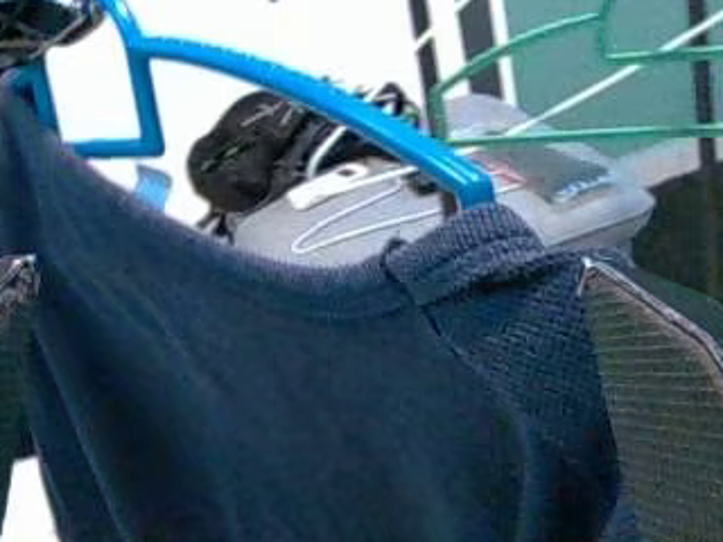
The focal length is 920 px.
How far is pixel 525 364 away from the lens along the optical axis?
0.465 feet

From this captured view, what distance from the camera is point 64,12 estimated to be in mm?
291

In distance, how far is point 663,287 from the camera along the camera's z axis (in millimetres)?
105

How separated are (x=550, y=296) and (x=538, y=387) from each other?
1.4 cm

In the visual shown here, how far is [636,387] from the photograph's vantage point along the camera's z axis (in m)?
0.10

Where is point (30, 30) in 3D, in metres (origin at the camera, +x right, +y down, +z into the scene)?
(-0.113, -0.082, 0.294)

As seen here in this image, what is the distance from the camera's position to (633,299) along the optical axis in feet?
0.34

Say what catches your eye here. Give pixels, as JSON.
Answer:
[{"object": "garment", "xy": [283, 470]}]

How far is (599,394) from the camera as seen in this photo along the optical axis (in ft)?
0.45

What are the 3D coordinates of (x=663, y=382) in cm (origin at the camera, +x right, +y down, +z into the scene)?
(2.9, 1.1, 9.6)

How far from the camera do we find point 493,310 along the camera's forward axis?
0.14 m

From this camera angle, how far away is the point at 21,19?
29.2 cm
